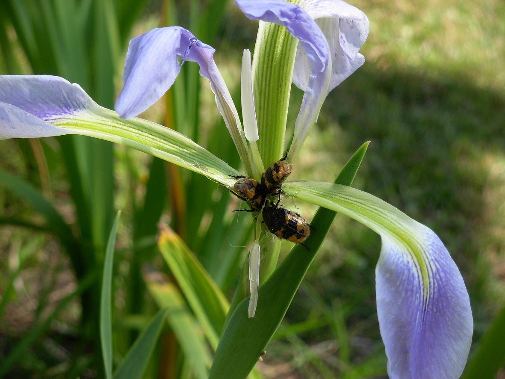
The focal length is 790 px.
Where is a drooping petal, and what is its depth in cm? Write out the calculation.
Position in the image: (163, 72)
Opposite edges: (128, 47), (244, 137)
Span in the image = √((244 − 128)² + (137 − 47)²) = 147 px
Physical span ≈ 3.4 cm
Distance = focal length × physical span ÷ span in the image = 790 × 3.4 ÷ 147 = 18.3 cm
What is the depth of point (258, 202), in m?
0.20
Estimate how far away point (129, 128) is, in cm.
19.7
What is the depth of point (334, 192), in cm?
19.0
